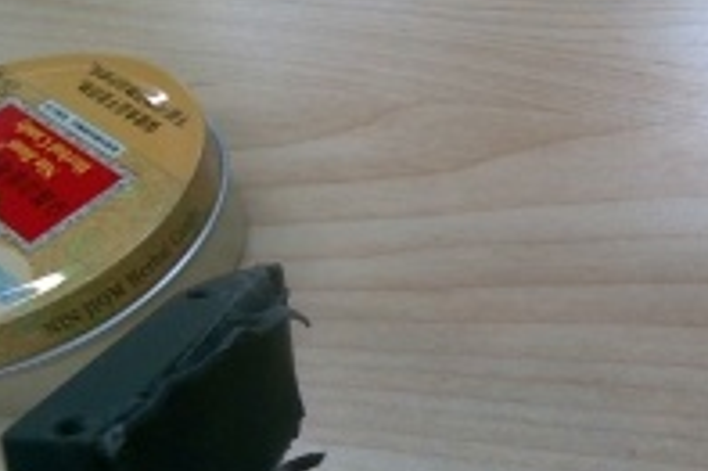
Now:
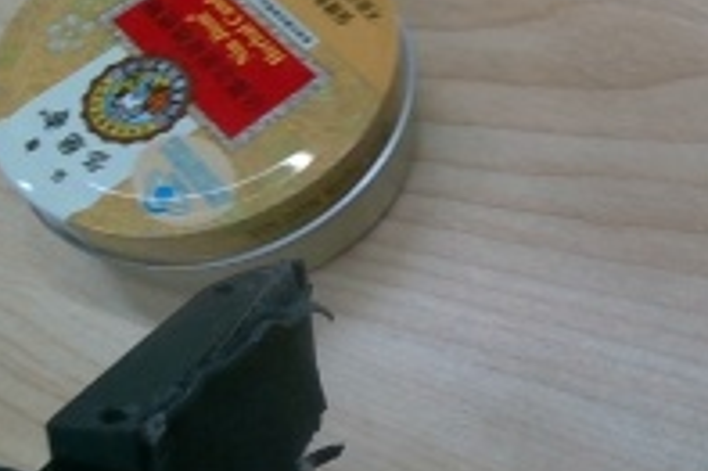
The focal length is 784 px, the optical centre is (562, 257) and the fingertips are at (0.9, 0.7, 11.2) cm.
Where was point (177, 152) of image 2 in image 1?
out of view
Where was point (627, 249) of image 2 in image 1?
[455, 309]
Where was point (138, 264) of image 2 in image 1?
out of view
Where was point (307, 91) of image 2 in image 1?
[111, 191]
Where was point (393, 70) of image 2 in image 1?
[198, 162]
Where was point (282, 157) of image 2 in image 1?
[81, 251]
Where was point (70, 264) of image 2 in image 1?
out of view
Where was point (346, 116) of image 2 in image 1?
[150, 207]
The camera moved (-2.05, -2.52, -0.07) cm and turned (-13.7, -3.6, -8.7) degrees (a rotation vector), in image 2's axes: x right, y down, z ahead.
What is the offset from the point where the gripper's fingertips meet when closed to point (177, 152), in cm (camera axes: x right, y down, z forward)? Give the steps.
In image 1: out of view, so can't triangulate
Estimated depth: about 12.2 cm
Right of the camera = (x - centre x) * depth / focal length = (177 - 562) * 12.2 / 784 = -6.0 cm
Down from the camera = (y - centre y) * depth / focal length = (152 - 257) * 12.2 / 784 = -1.6 cm
Offset = (right, down, depth) - fingertips = (-6.0, -1.6, 12.2) - (0.9, 0.7, 11.2) = (-6.9, -2.3, 1.0) cm
Is that point where the fingertips would close? no
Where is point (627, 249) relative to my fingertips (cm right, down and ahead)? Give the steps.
In image 1: (455, 309)
Lens distortion: small
Corrected for the turn = (455, 309) rotated by (13.7, 3.6, 8.7) degrees = (511, 108)
Parallax in y = 108 - 249 = -141 px
Pixels from centre = 108 - 257 = -149 px
Depth = (focal length * move down - pixels from centre * move ahead) / parallax = (784 * (-2.52) - (-149) * (-0.07)) / (-141) = (-1975.68 - 10.43) / (-141) = -1986.11 / (-141) = 14.1 cm
Right of the camera = (x - centre x) * depth / focal length = (627 - 562) * 14.1 / 784 = 1.2 cm
Down from the camera = (y - centre y) * depth / focal length = (249 - 257) * 14.1 / 784 = -0.1 cm
Offset = (right, down, depth) - fingertips = (1.2, -0.1, 14.1) - (0.9, 0.7, 11.2) = (0.3, -0.8, 2.9) cm
Is that point where the fingertips would close? no
